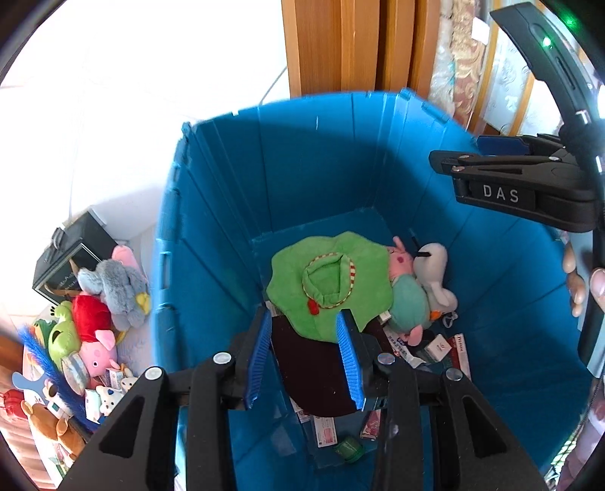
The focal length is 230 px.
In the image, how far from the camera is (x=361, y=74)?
0.409 meters

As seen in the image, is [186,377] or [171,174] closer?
[186,377]

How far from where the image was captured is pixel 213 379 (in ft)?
0.220

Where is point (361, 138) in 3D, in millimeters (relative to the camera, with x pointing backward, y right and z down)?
(-375, 109, -214)

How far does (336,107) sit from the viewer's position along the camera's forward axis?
0.319 metres

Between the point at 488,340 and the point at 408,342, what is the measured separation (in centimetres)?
13.4

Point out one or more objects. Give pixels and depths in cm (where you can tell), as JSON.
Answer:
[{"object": "deep blue bin", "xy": [212, 226]}, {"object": "pink pig plush", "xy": [406, 298], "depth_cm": 32.3}, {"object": "green plush hat", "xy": [325, 280], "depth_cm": 37.6}, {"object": "black box", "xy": [72, 249]}, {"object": "white plush", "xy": [435, 272], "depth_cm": 30.9}, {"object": "dark cloth", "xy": [314, 374], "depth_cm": 31.1}]

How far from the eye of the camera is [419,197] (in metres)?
0.350

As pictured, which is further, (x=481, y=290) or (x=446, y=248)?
(x=446, y=248)

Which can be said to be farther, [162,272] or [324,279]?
[324,279]

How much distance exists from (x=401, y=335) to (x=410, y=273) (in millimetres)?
99

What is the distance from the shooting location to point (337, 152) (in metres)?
0.393

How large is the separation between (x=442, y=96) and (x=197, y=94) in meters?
0.723

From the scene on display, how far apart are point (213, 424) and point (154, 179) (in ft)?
2.053

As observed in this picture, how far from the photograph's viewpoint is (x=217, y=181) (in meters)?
0.337

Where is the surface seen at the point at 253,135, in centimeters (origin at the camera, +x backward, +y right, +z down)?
(-32.3, -7.5, -18.7)

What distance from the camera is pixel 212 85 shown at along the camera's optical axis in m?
0.405

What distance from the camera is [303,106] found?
1.008 feet
